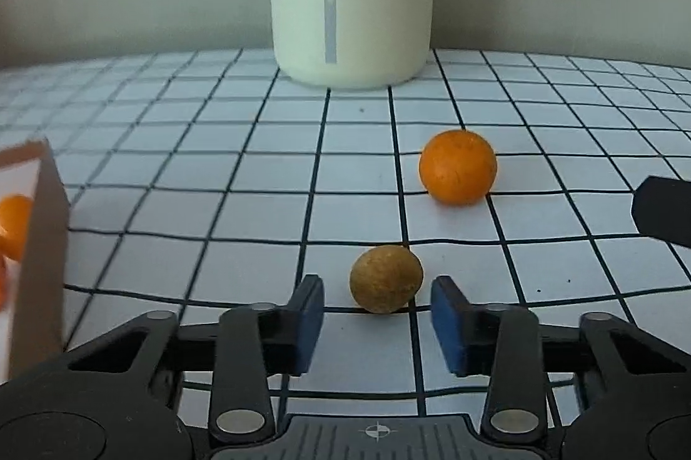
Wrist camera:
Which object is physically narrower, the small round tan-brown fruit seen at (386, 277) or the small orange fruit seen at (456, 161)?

the small round tan-brown fruit

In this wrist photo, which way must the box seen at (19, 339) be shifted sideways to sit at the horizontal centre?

right

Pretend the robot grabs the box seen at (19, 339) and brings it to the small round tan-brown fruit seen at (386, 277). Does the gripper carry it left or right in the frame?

right

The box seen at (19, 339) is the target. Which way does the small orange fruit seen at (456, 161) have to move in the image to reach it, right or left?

left

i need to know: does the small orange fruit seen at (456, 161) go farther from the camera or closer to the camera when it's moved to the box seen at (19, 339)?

closer

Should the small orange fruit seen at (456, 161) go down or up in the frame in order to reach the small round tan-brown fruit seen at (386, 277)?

down

